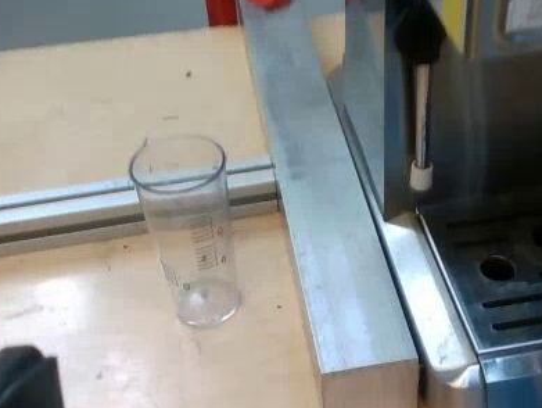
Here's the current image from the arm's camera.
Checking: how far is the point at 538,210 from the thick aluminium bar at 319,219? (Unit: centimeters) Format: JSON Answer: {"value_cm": 12.8}
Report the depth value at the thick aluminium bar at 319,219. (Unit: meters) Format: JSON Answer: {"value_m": 0.499}
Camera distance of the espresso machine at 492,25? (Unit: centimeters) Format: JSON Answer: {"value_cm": 29.5}
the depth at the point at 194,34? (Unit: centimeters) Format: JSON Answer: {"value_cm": 77.6}
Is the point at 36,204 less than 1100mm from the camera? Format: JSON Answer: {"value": true}
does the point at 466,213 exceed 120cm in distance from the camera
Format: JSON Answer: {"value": false}
